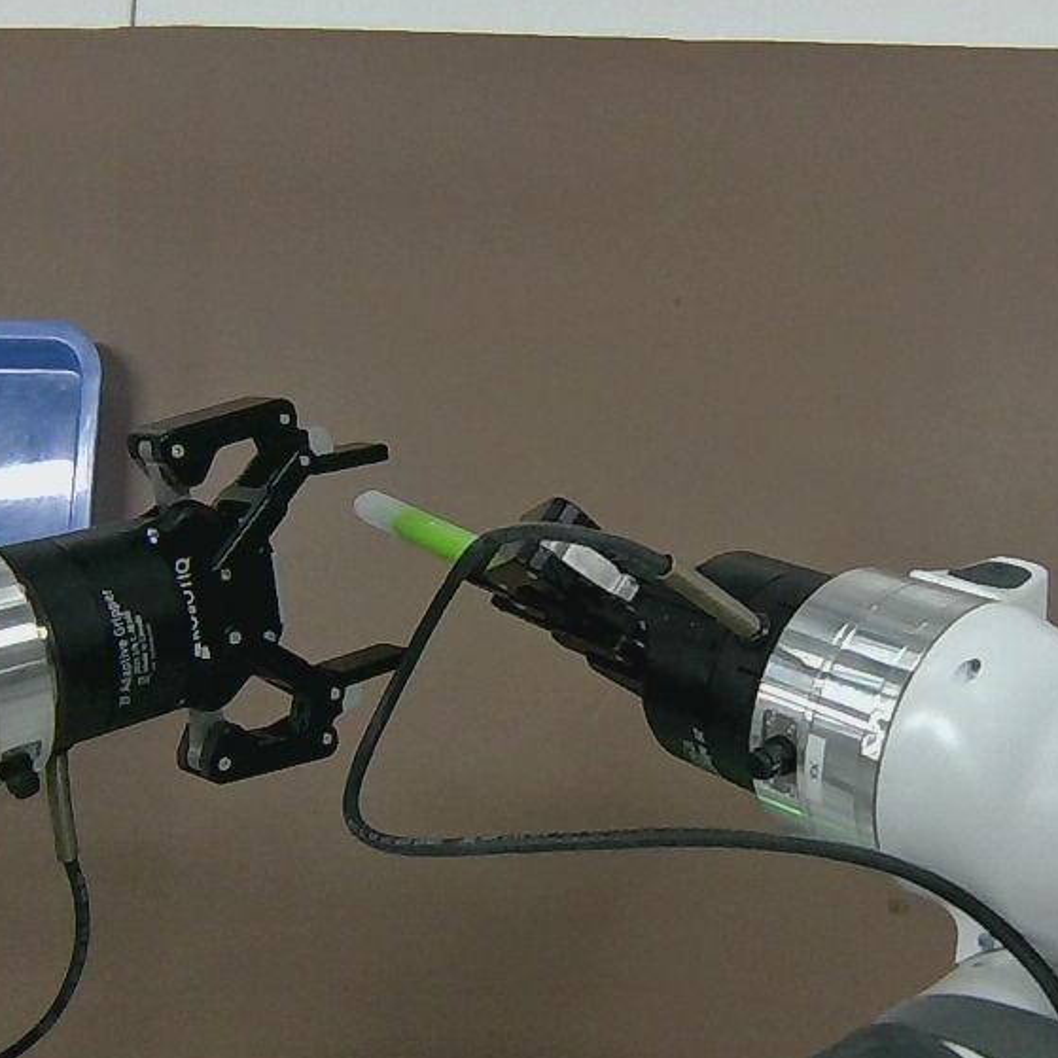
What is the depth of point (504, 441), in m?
0.892
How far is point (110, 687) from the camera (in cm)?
45.5
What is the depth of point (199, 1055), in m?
0.826
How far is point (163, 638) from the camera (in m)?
0.466
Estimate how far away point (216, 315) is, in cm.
89.7
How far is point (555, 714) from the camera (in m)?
0.863
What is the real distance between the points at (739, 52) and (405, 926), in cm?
64.8
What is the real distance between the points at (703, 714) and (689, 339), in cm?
53.0
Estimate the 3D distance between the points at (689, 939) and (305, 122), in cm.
62.9
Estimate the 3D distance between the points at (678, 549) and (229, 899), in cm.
37.3
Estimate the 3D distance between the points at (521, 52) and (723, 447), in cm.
32.3
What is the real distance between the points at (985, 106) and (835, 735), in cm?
69.9
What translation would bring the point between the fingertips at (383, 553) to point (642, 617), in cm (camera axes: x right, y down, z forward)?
12.1, 2.0, -15.4
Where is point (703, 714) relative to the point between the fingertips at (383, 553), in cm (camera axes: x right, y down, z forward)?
14.0, 4.9, -17.5
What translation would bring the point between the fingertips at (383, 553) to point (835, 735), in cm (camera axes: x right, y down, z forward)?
17.7, 4.9, -22.0
